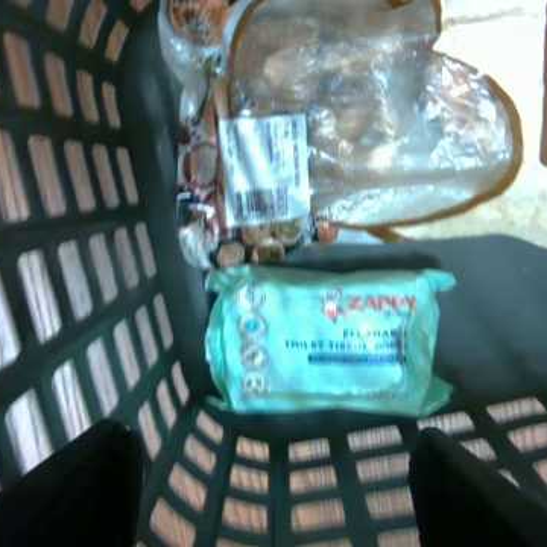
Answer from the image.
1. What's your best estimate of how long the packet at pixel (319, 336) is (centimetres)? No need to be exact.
12 cm
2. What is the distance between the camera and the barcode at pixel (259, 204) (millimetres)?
235 mm
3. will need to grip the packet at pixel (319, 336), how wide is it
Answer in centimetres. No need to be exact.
7 cm
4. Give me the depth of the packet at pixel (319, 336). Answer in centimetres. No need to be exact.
24 cm
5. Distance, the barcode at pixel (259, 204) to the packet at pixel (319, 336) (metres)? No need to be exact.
0.07 m
